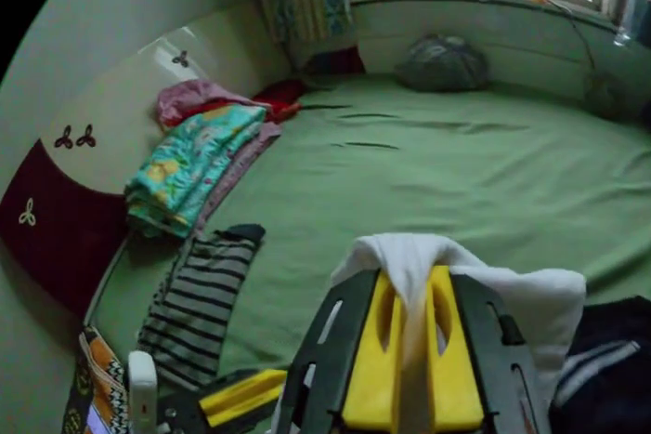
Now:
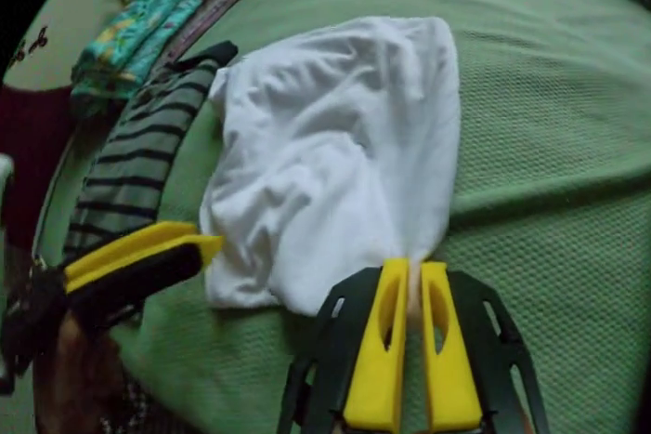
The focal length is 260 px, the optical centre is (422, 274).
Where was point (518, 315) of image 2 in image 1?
[413, 403]
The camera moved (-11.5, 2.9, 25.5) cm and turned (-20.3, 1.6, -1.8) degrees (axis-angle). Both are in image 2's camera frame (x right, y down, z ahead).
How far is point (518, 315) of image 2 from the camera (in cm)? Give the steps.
Same point in image 1: (413, 403)
Lens distortion: too large to triangulate
Depth by eye ≈ 21.5 cm
